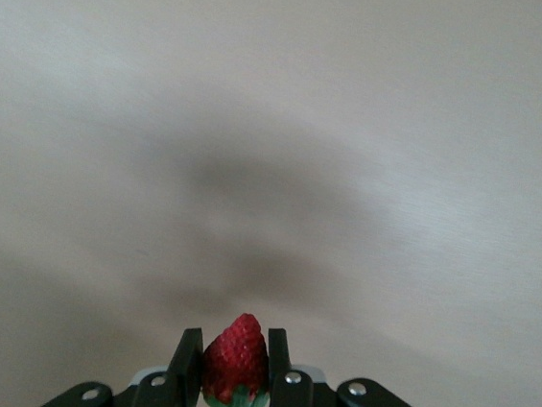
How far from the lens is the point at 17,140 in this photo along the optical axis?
23.7 cm

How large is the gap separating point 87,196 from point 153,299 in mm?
78

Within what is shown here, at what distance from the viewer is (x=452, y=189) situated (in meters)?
0.207

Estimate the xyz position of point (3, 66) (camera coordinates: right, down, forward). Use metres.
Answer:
(-0.174, -0.089, 0.235)

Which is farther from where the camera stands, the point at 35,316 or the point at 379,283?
the point at 35,316

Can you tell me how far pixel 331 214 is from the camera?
0.705 feet

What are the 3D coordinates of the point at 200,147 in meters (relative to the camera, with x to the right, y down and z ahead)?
(-0.042, -0.034, 0.222)

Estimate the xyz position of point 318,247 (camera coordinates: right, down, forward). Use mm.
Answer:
(27, 26, 217)

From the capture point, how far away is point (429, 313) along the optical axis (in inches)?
8.33

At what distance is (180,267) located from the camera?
0.228 meters

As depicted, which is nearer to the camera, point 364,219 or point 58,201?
point 364,219

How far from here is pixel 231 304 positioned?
226 millimetres

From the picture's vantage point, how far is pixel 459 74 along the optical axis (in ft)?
0.666

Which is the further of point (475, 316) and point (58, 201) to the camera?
point (58, 201)

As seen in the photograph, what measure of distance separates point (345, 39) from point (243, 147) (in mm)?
83

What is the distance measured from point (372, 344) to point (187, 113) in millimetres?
175

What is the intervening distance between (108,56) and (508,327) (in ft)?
0.926

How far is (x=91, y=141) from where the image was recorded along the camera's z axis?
0.231m

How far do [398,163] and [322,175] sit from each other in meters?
0.042

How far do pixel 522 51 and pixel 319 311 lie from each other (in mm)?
177

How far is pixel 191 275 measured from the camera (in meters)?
0.228
